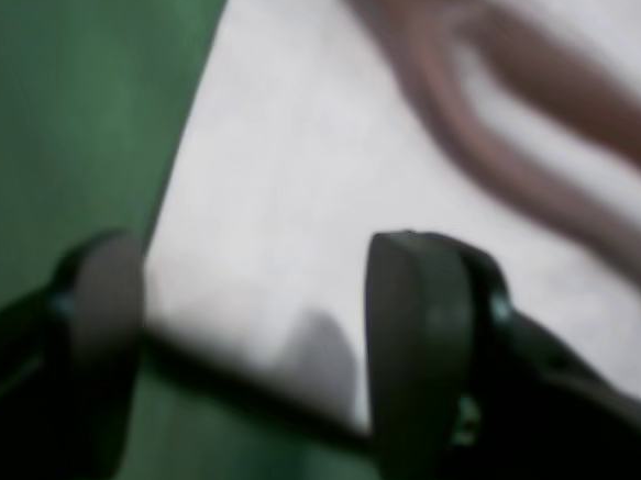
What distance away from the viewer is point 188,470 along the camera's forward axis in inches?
5.65

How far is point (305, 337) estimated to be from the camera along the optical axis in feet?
0.501

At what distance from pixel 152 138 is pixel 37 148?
0.027 meters

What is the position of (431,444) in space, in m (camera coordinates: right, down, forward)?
(0.017, 0.031, 0.089)

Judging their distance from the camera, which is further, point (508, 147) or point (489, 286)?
point (508, 147)

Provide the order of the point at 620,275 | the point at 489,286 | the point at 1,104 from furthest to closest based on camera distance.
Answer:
the point at 620,275
the point at 1,104
the point at 489,286

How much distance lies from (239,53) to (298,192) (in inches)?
1.47

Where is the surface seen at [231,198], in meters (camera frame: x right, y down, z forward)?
(-0.023, -0.010, 0.150)

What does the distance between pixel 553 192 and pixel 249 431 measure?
0.341 feet

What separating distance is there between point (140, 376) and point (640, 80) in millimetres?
154

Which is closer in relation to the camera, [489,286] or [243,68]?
[489,286]

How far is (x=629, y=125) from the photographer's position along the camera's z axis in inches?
6.94

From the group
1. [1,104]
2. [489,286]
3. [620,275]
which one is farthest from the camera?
[620,275]

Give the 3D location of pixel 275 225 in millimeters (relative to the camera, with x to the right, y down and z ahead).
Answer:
(-12, -3, 153)

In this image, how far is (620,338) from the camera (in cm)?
17.5

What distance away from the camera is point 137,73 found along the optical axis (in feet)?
0.482

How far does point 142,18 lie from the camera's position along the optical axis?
0.148 m

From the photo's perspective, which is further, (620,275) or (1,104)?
(620,275)

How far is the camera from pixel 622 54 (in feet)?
0.579

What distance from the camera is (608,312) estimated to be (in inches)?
6.87

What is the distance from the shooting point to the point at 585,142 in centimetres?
17.5

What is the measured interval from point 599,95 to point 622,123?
1.1 centimetres

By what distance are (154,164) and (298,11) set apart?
0.173ft
